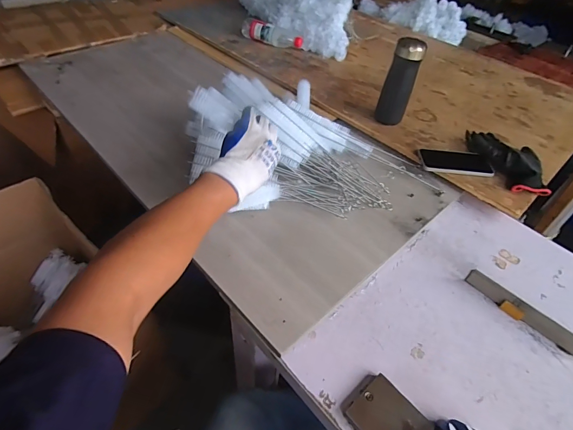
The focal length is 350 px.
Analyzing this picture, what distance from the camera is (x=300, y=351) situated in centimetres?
53.0

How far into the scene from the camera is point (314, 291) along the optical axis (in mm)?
595

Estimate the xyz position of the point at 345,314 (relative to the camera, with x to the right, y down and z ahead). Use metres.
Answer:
(0.099, 0.166, 0.581)

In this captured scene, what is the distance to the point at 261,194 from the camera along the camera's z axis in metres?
0.67

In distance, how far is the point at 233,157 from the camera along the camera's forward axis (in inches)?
20.30

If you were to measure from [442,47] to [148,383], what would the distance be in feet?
5.23

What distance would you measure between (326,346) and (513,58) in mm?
1541

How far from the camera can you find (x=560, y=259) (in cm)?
70.6

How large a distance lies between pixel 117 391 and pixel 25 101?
1.15 meters

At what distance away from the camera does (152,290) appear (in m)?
0.34

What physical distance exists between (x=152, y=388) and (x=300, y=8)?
4.365ft

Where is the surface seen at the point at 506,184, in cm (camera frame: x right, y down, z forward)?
(49.7, -6.9, 78.9)

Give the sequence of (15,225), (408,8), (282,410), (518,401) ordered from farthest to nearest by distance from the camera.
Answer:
(408,8) > (15,225) > (282,410) > (518,401)

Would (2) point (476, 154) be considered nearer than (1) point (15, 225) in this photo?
Yes

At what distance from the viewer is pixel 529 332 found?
22.94 inches

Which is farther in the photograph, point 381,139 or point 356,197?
point 381,139

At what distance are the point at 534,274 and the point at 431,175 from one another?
284 mm

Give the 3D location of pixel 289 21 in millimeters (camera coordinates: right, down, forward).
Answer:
(11, -682, 1236)

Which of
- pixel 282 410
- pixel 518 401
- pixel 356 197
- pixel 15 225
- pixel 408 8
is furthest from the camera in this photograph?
pixel 408 8

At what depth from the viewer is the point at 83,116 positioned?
859 millimetres

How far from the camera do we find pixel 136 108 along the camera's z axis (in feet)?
2.90

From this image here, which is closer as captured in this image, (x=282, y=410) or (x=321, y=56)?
(x=282, y=410)

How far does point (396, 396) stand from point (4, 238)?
1.18 meters
